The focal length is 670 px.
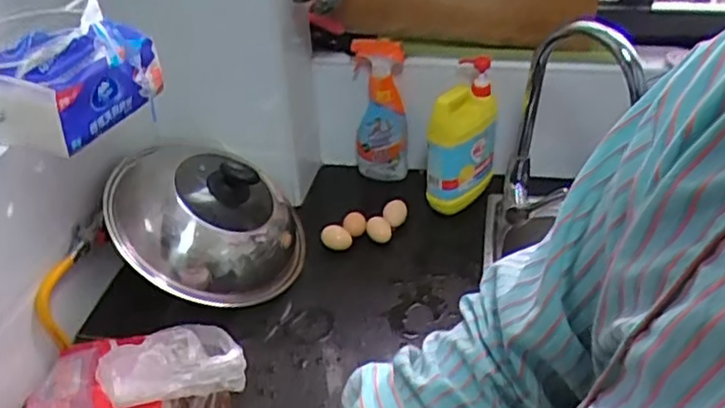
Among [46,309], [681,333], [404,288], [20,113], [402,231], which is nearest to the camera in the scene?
[681,333]

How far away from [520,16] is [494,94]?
0.446ft

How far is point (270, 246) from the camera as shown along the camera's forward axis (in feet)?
3.554

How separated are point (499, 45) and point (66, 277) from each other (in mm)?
797

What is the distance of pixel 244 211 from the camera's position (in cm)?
109.5

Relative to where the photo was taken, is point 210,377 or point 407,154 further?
point 407,154

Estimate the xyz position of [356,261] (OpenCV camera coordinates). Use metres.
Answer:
(-0.010, 0.097, 1.115)

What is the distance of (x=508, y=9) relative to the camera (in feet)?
3.665

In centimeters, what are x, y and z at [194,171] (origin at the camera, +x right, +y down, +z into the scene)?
(-26.0, -5.1, 102.6)

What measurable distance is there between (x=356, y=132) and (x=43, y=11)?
63.4cm

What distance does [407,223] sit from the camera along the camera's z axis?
1.195 m

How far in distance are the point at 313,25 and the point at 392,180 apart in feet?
1.079

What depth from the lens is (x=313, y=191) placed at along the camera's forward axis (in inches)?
49.73

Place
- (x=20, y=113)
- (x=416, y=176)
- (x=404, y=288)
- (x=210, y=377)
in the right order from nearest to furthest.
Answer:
(x=20, y=113), (x=210, y=377), (x=404, y=288), (x=416, y=176)

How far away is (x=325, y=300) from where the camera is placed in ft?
3.457

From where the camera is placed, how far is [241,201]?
3.366ft

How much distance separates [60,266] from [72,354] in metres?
0.127

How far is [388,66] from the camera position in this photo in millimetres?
1152

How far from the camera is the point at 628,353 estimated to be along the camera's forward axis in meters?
0.288

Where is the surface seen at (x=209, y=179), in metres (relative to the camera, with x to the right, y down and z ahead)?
(-0.237, -0.038, 1.030)

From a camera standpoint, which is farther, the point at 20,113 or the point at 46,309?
the point at 46,309

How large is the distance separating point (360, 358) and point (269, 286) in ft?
0.649

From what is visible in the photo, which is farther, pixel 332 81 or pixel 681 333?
pixel 332 81
